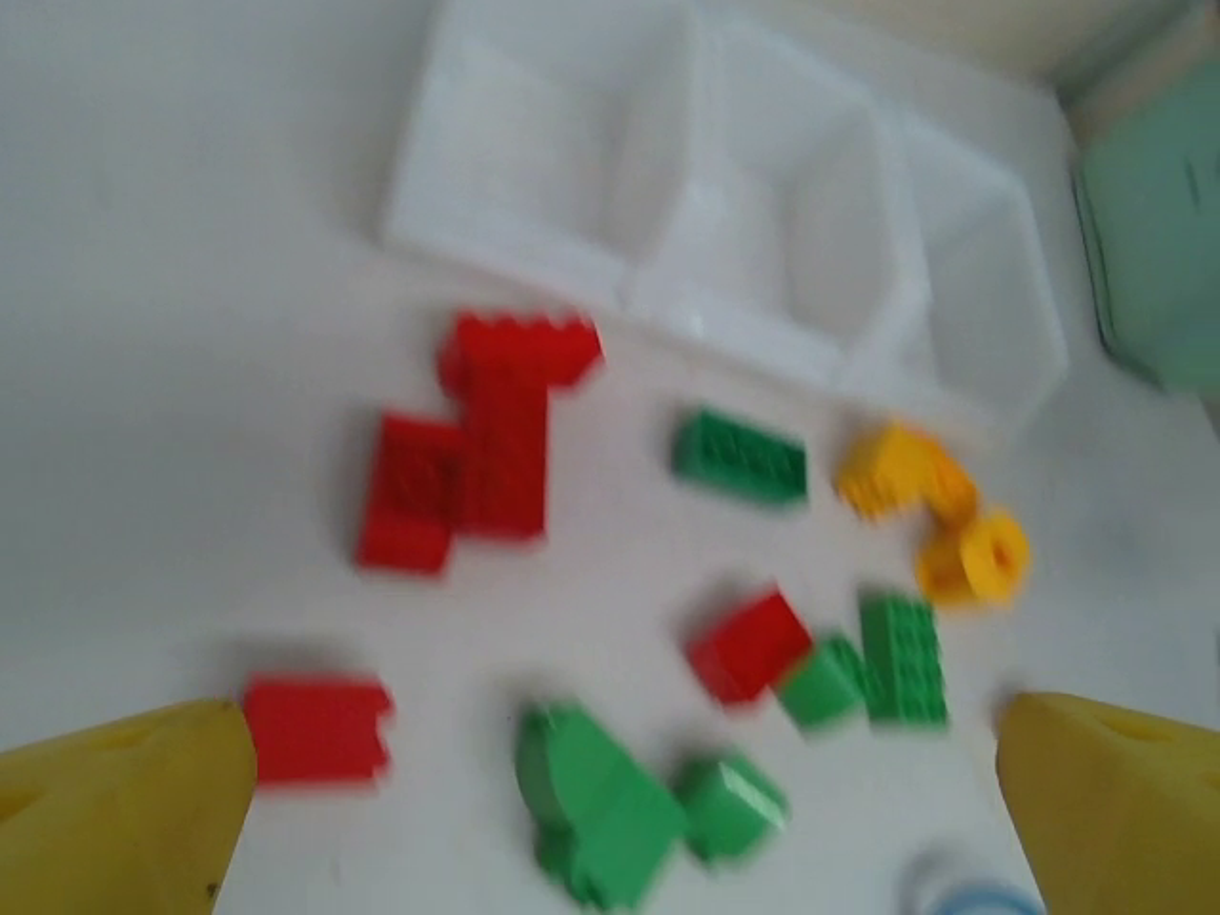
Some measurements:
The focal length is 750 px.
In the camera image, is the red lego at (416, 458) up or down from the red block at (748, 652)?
Up
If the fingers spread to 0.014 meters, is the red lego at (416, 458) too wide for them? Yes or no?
Yes
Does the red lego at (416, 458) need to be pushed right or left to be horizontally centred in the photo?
Right
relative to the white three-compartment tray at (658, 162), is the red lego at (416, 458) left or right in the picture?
Left
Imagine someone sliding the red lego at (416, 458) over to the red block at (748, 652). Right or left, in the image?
Right
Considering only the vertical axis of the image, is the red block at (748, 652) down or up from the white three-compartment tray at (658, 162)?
Down
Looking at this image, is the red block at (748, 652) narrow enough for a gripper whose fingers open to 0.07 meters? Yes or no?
Yes
